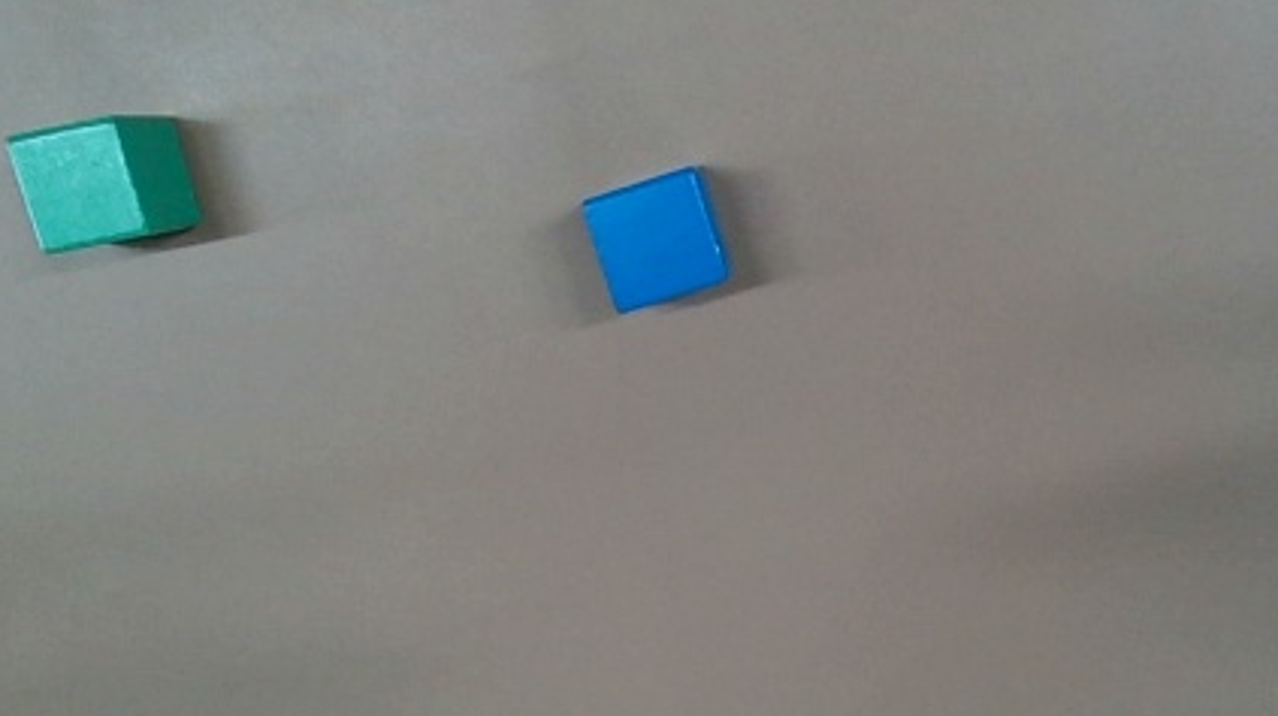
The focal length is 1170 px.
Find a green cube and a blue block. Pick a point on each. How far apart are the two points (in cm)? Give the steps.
Green cube: pixel (107, 182), depth ≈ 48.7 cm
Blue block: pixel (657, 231), depth ≈ 49.6 cm
Offset in the image plane ≈ 23.1 cm
Depth offset = 49.6 − 48.7 = 0.9 cm
Total distance = √(offset in the image plane² + depth offset²) = √(23.1² + 0.9²) = 23.1 cm
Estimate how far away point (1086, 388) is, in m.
0.55
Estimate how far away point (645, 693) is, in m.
0.60
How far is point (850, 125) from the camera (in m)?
0.52
